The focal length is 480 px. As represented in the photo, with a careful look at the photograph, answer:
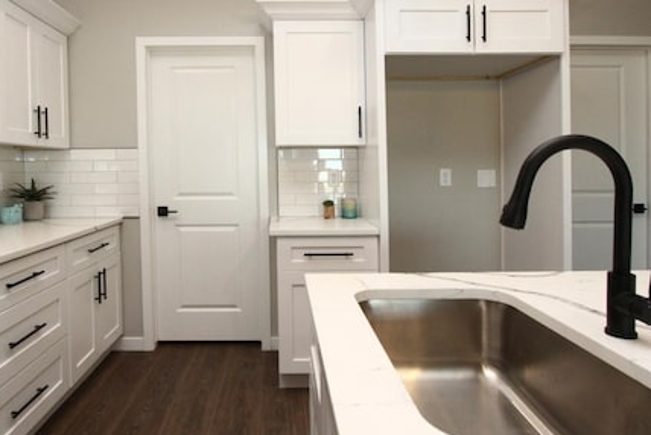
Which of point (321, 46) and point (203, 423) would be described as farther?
point (321, 46)

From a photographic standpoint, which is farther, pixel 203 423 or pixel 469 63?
pixel 469 63

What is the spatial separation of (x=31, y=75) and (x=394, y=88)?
2.25 m

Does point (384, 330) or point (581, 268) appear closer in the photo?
point (384, 330)

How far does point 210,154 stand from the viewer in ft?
10.5

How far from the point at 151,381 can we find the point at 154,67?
202 centimetres

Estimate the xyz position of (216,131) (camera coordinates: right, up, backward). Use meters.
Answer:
(-0.75, 0.59, -3.20)

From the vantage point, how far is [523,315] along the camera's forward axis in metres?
1.09

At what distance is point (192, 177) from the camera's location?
321cm

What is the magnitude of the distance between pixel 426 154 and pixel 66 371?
2.53 metres

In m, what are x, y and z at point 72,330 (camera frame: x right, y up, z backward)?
(-1.29, -0.58, -2.34)

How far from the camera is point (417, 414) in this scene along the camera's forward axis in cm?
58

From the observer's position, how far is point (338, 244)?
2581 millimetres

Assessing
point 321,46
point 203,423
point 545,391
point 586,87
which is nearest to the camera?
point 545,391

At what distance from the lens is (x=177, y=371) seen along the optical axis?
9.32ft

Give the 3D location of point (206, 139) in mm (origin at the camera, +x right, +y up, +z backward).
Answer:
(-827, 540, -3199)

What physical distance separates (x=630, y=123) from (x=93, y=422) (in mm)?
3780

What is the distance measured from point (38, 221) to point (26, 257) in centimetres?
110

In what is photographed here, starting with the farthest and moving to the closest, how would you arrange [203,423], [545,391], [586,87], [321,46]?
[586,87], [321,46], [203,423], [545,391]

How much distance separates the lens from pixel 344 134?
2.83m

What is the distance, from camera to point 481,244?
3.40 m

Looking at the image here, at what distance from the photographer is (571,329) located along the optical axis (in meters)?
0.91

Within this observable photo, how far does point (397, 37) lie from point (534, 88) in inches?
36.6
